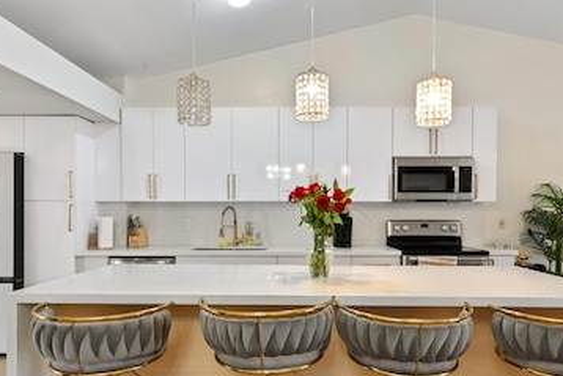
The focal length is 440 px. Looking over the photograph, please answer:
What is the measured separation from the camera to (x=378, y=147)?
163 inches

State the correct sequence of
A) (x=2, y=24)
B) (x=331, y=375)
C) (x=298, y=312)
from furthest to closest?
(x=2, y=24), (x=331, y=375), (x=298, y=312)

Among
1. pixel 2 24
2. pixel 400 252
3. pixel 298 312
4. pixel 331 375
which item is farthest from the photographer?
pixel 400 252

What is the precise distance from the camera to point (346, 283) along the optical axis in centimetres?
201

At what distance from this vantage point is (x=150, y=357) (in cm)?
164

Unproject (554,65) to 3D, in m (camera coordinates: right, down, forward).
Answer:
(2.76, -1.23, 4.39)

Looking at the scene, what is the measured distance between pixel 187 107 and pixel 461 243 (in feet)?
10.2

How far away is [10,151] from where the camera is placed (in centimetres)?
374

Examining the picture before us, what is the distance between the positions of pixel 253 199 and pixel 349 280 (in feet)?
7.23

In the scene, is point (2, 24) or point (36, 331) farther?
point (2, 24)

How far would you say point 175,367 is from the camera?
201 centimetres

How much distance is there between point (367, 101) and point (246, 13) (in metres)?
1.53

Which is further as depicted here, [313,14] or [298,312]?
[313,14]

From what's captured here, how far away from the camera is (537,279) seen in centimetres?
213

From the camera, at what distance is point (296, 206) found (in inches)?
174

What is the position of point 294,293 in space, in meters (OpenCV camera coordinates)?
(0.06, 0.44, 1.77)

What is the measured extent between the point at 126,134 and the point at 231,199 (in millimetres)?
1173

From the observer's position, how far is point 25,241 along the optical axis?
374 centimetres

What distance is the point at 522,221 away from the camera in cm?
433

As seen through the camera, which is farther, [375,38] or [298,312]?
[375,38]

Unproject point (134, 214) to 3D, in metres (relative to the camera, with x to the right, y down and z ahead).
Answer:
(-1.50, 0.28, 4.49)

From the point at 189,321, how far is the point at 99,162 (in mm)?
2718

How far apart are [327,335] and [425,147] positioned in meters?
2.93
